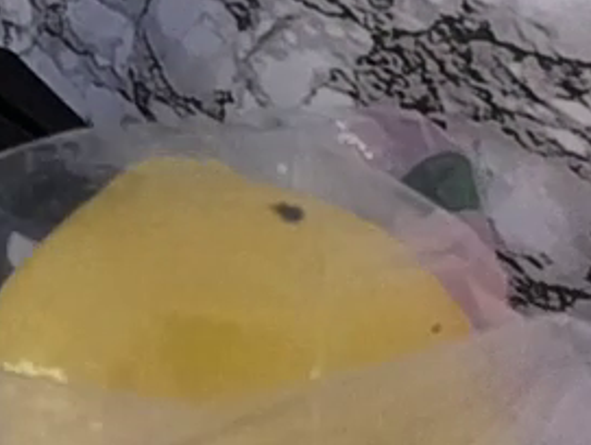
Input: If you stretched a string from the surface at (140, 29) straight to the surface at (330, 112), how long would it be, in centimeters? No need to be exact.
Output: About 6 cm
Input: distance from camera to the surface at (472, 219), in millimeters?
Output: About 138 mm
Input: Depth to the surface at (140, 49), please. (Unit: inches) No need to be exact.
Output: About 7 in
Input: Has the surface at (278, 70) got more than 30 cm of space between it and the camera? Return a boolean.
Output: False
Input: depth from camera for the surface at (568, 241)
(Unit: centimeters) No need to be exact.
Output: About 13 cm
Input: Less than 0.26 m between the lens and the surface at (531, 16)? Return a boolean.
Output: True
